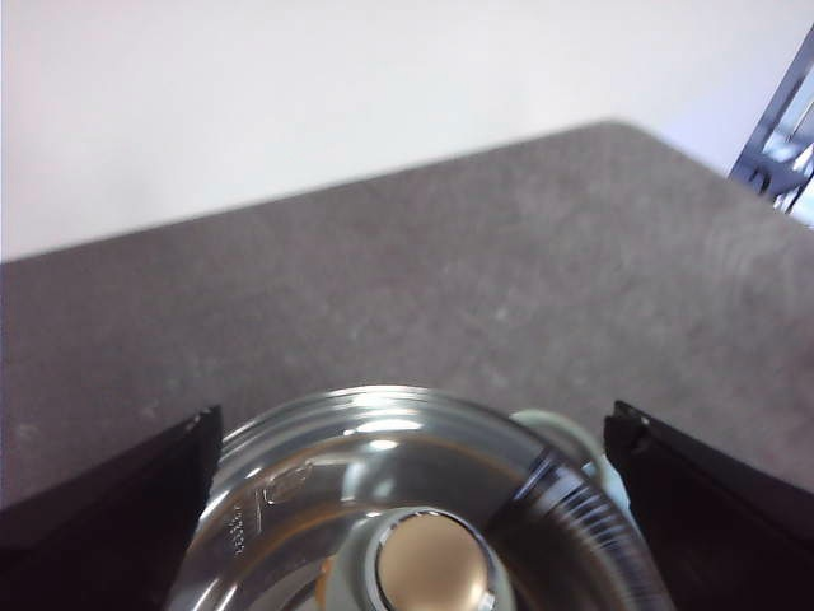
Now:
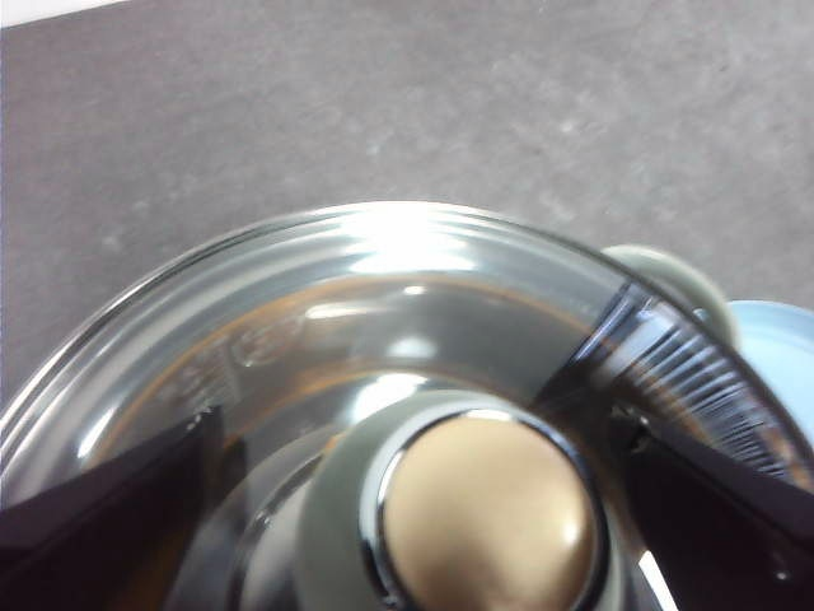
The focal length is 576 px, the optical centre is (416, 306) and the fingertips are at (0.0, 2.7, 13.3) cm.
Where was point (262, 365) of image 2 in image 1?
[280, 503]
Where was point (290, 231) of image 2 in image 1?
[308, 408]
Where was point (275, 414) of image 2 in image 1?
[282, 545]
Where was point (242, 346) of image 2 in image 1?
[269, 488]
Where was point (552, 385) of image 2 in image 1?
[496, 518]
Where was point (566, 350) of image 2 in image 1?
[505, 493]
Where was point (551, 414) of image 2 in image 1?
[496, 541]
